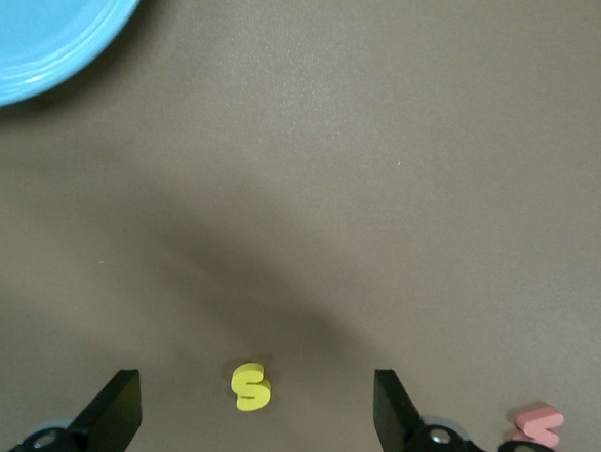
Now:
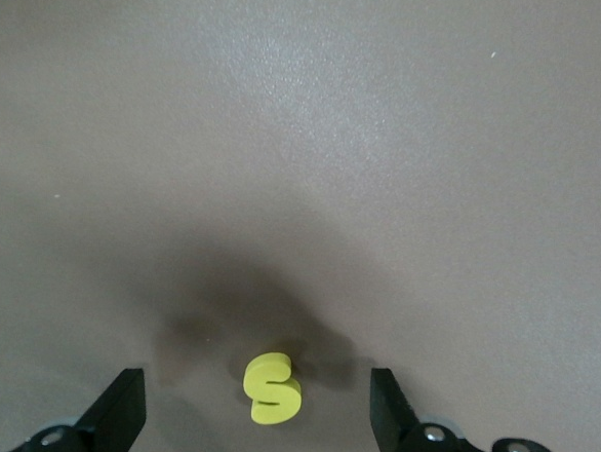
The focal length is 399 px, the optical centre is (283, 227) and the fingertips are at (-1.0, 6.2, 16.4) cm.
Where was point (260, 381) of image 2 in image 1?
[242, 383]
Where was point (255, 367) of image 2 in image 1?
[239, 374]
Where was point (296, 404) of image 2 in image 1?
[267, 397]
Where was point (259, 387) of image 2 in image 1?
[242, 386]
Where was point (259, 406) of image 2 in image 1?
[242, 399]
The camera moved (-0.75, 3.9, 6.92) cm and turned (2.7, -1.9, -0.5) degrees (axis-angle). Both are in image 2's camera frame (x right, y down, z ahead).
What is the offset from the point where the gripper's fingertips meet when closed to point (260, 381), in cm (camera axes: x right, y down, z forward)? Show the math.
In image 1: (242, 383)
Lens distortion: small
Corrected for the turn = (242, 383) rotated by (-2.7, 1.9, 0.5) degrees = (253, 404)
Parallax in y = 404 - 381 = 23 px
Pixels from centre = 404 - 227 = 177 px
Depth = (focal length * move down - pixels from centre * move ahead) / parallax = (399 * 3.9 - 177 * 6.92) / 23 = (1556.1 - 1224.84) / 23 = 331.26 / 23 = 14.4 cm
Right of the camera = (x - centre x) * depth / focal length = (260 - 283) * 14.4 / 399 = -0.8 cm
Down from the camera = (y - centre y) * depth / focal length = (381 - 227) * 14.4 / 399 = 5.6 cm
From the fingertips = (right, down, depth) - fingertips = (-0.8, 5.6, 14.4) - (-1.0, 6.2, 16.4) = (0.2, -0.6, -2.0) cm
Between the fingers? yes
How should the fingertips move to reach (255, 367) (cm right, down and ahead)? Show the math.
In image 1: (239, 374)
Lens distortion: small
Corrected for the turn = (239, 374) rotated by (-2.7, 1.9, 0.5) degrees = (250, 395)
Parallax in y = 395 - 367 = 28 px
Pixels from centre = 395 - 227 = 168 px
Depth = (focal length * move down - pixels from centre * move ahead) / parallax = (399 * 3.9 - 168 * 6.92) / 28 = (1556.1 - 1162.56) / 28 = 393.54 / 28 = 14.1 cm
Right of the camera = (x - centre x) * depth / focal length = (255 - 283) * 14.1 / 399 = -1.0 cm
Down from the camera = (y - centre y) * depth / focal length = (367 - 227) * 14.1 / 399 = 4.9 cm
From the fingertips = (right, down, depth) - fingertips = (-1.0, 4.9, 14.1) - (-1.0, 6.2, 16.4) = (0.0, -1.3, -2.3) cm
Between the fingers? maybe
